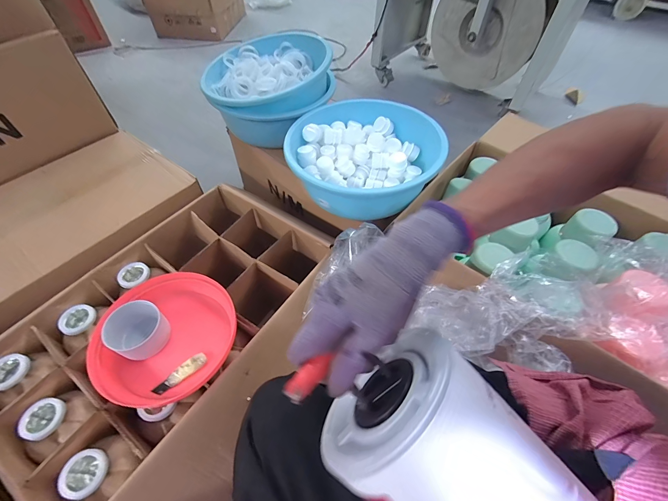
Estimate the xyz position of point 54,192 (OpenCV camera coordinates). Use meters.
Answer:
(-0.701, -0.145, 0.763)

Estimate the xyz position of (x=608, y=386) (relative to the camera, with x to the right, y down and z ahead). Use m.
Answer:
(0.344, 0.170, 0.382)

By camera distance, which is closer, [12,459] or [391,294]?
[391,294]

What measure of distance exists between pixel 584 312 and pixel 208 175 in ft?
4.336

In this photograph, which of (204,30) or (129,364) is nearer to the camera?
(129,364)

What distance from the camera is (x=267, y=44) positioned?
0.933 meters

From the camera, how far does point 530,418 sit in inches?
13.59

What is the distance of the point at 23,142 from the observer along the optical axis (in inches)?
29.73

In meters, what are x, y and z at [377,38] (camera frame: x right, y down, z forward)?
(0.217, -1.053, 1.514)

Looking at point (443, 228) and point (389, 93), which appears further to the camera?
point (389, 93)

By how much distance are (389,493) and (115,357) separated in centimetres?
50.6

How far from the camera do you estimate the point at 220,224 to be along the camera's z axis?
839mm

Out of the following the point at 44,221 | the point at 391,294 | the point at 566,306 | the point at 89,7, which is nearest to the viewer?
the point at 391,294

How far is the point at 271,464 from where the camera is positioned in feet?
0.965

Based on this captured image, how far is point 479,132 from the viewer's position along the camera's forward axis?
1370mm

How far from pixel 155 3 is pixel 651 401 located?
2632mm

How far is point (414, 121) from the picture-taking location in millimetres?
760

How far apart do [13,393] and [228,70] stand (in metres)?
0.871

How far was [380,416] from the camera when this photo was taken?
0.225 meters

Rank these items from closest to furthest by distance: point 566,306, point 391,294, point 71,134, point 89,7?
point 391,294, point 566,306, point 71,134, point 89,7

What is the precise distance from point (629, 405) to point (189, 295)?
0.664 m

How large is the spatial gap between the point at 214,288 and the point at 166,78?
1.584m

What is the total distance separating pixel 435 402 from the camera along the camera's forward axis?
7.63 inches
